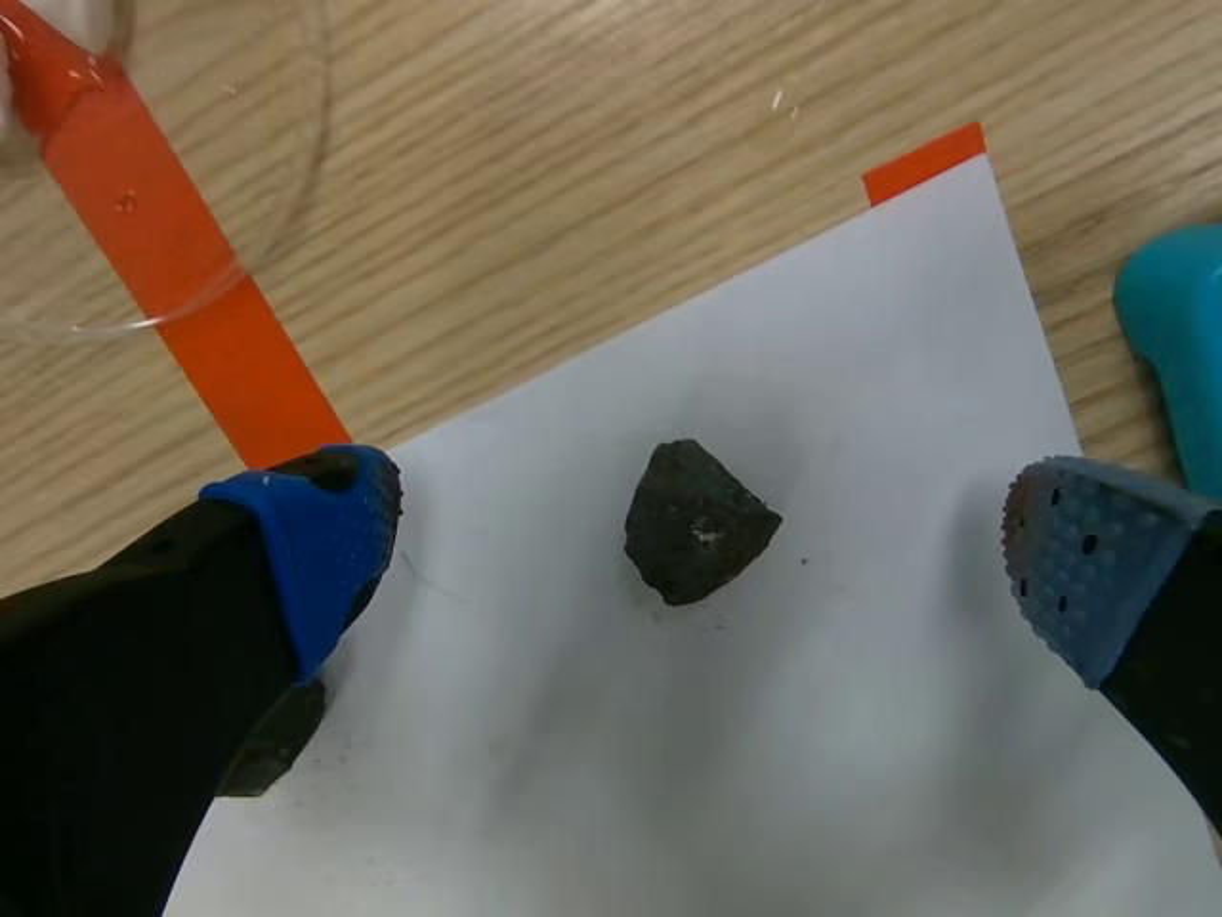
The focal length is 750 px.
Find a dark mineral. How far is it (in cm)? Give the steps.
Pixel: (695, 520)
Edges: (640, 575), (731, 474)
Span in pixels = √((731 - 640)² + (575 - 474)²) = 136 px
Actual span ≈ 2.2 cm
Distance from the camera = focal length · actual span / span in pixels = 750 · 2.2 / 136 = 12.1 cm
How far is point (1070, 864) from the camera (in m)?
0.157
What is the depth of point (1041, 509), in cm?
9.9
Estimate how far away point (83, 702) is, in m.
0.062
